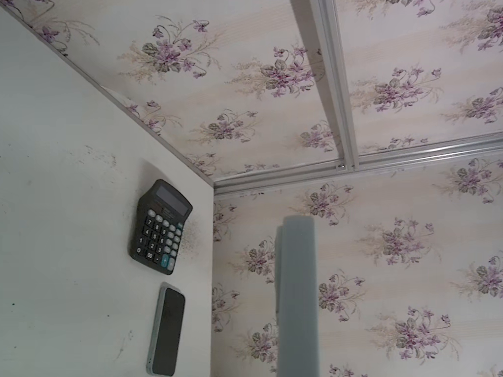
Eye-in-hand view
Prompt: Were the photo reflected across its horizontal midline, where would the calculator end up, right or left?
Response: left

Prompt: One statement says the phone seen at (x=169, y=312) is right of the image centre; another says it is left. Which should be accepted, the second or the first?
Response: the second

